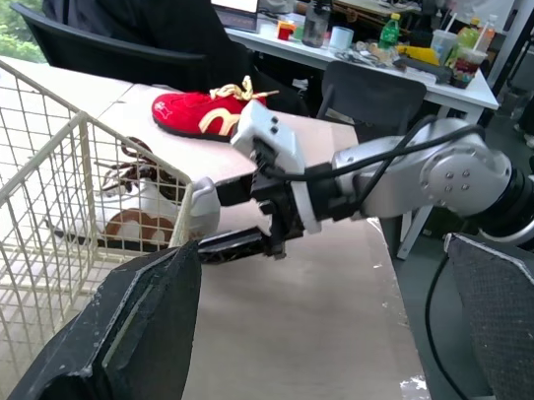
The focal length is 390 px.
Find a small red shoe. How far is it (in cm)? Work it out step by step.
Pixel: (198, 115)
Edges: (212, 90), (223, 141)
Span in the image = sqrt((223 - 212)^2 + (141 - 90)^2) = 52 px
Physical span ≈ 7.0 cm
Depth = focal length * physical span / span in the image = 390 * 7.0 / 52 = 52.5 cm
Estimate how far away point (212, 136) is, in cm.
53.0
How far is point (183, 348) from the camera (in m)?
0.081
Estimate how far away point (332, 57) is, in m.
1.288
